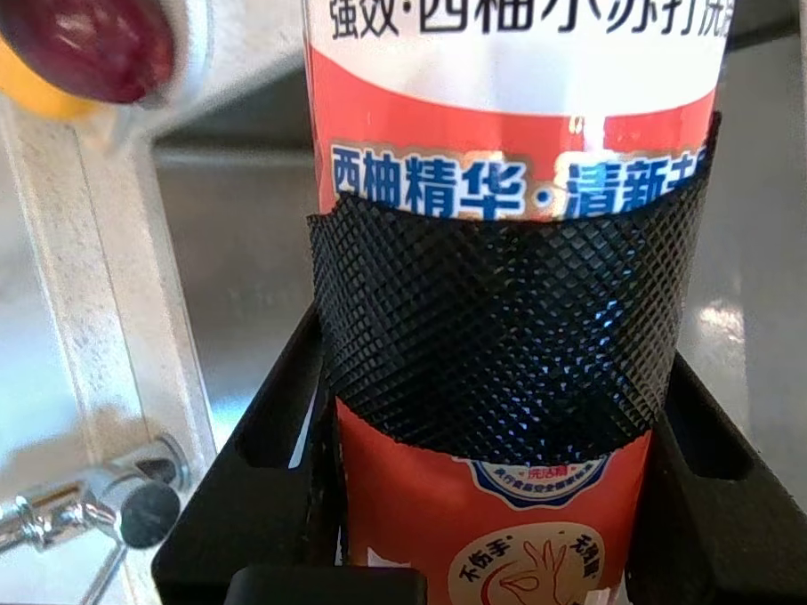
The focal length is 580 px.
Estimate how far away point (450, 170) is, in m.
0.069
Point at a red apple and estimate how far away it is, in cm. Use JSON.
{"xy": [93, 43], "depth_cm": 29.6}
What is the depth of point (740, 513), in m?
0.080
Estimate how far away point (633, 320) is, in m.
0.077
